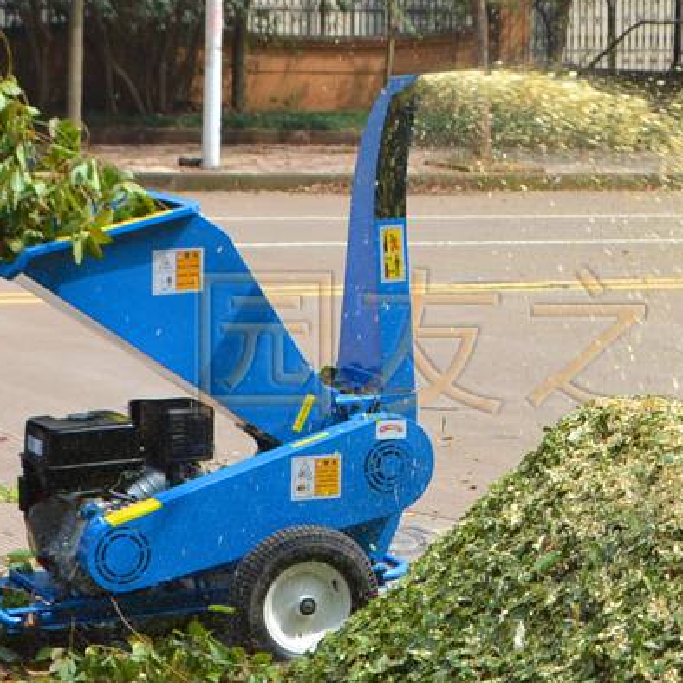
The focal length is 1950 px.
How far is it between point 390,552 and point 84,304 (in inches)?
59.4

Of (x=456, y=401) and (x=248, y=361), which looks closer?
(x=248, y=361)

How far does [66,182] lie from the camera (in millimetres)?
5113

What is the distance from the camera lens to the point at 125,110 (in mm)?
26276

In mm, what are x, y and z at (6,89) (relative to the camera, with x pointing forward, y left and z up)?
(5163, 879, 663)

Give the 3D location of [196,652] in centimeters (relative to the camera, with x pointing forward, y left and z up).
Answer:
(515, 37, -80)

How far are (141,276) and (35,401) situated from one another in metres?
4.12

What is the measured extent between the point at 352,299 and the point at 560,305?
6656 millimetres

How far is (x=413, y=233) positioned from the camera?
1618cm

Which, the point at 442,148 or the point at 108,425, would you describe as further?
the point at 442,148

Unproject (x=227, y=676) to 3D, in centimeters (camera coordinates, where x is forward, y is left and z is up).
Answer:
(505, 28, -85)

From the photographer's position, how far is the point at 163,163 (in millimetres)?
22000

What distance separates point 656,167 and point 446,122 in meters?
16.9

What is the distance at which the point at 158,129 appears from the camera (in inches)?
979

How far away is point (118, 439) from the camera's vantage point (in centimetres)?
535

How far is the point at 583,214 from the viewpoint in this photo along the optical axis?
18.3 meters

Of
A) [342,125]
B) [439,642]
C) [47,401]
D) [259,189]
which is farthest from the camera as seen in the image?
[342,125]

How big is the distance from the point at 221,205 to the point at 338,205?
1140 millimetres

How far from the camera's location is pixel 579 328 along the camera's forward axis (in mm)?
11512

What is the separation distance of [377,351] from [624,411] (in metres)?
0.95

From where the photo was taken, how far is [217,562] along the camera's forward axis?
5.30m

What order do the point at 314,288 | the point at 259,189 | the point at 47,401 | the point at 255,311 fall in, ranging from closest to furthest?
the point at 255,311 < the point at 47,401 < the point at 314,288 < the point at 259,189

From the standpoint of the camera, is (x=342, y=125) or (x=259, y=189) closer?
(x=259, y=189)
